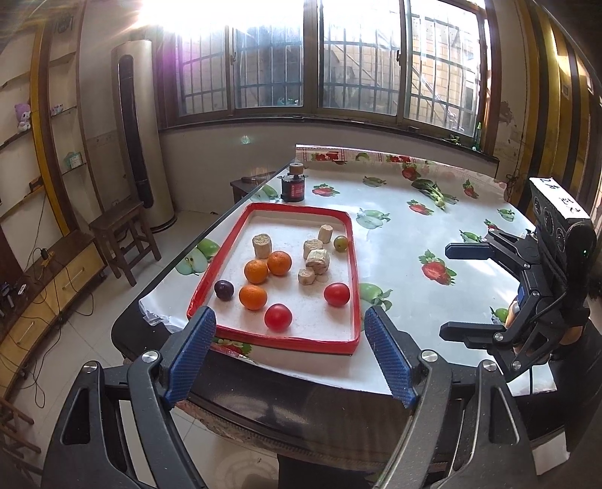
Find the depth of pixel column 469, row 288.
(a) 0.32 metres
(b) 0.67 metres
a
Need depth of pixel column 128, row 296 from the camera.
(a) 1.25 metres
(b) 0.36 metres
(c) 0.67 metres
a
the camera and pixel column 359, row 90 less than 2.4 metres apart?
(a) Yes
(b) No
a
